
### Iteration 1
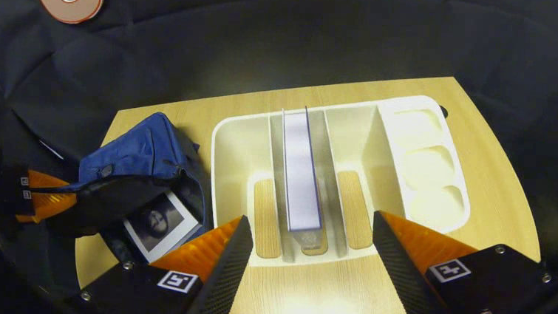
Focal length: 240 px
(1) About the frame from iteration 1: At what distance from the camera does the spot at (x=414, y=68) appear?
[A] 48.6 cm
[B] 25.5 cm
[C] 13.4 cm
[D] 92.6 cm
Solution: [A]
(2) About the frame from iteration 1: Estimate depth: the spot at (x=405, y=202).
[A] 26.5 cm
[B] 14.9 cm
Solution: [A]

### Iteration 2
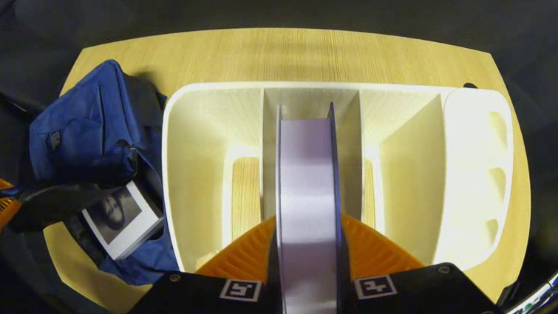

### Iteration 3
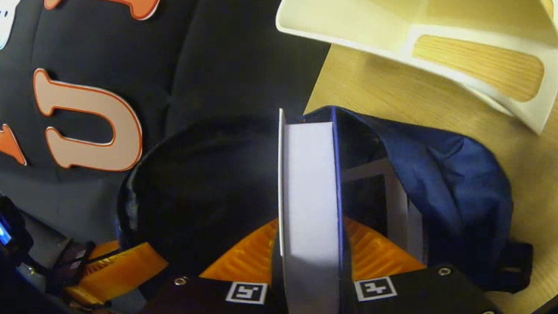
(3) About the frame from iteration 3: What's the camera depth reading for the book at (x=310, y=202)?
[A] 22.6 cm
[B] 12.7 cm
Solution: [B]
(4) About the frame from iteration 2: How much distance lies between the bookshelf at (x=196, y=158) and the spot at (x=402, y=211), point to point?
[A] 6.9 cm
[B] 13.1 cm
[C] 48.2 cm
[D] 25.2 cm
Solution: [D]
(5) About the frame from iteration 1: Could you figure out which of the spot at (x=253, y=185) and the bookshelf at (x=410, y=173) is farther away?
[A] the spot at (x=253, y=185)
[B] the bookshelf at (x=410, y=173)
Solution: [A]
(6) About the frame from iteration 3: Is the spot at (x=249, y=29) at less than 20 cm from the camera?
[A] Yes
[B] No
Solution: [B]
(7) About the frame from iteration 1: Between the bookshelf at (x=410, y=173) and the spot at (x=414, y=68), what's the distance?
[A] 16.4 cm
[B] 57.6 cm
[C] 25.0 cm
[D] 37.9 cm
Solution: [D]
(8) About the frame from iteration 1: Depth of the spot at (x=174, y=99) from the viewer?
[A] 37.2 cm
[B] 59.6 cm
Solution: [B]
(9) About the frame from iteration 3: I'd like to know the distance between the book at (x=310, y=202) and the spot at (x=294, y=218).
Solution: 1.3 cm
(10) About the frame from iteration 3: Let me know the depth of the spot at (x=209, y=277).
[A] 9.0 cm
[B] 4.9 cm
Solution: [A]
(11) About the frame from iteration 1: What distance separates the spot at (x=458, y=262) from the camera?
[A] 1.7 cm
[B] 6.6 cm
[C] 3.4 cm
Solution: [B]
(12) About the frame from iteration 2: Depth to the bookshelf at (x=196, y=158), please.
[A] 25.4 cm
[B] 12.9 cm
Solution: [A]
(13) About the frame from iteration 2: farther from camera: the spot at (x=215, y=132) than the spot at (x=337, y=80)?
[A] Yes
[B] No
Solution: [B]
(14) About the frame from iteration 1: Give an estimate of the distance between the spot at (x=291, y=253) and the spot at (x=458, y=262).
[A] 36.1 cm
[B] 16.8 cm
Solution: [A]
